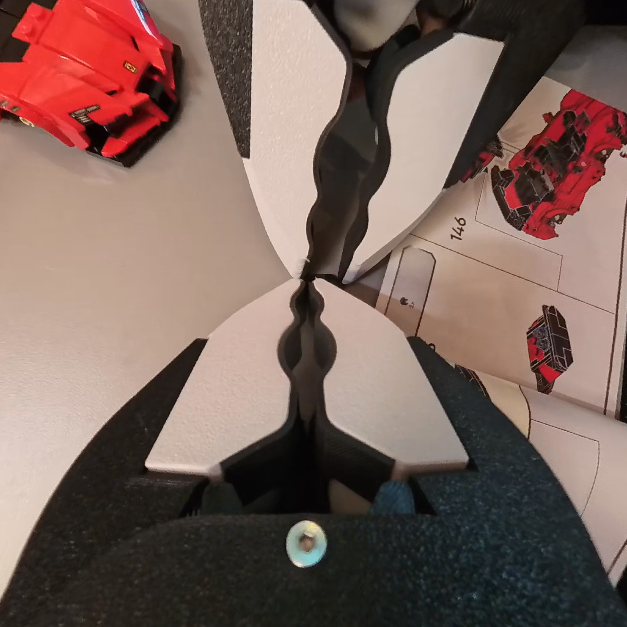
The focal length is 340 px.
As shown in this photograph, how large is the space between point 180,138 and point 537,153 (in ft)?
0.60

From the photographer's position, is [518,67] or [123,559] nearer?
[123,559]

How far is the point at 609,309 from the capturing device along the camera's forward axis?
0.17 m

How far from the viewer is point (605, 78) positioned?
20.0 cm

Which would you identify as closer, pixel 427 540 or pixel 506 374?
pixel 427 540

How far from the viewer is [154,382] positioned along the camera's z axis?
82 mm

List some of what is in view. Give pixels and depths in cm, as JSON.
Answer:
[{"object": "red lego car", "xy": [33, 45], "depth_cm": 12.1}]

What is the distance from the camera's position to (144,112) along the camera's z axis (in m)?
0.14

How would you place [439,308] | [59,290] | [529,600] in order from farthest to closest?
[439,308] → [59,290] → [529,600]

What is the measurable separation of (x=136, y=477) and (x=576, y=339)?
194 mm

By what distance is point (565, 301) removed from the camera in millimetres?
172

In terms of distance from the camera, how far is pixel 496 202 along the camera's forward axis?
175mm

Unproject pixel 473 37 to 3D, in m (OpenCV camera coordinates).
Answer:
(0.042, -0.072, 0.088)

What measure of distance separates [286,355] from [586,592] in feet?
0.24

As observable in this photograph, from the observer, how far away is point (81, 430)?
13.0cm

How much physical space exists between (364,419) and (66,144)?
15.9cm

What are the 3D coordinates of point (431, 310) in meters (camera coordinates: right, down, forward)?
(0.054, -0.001, 0.159)

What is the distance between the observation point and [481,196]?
17.4cm
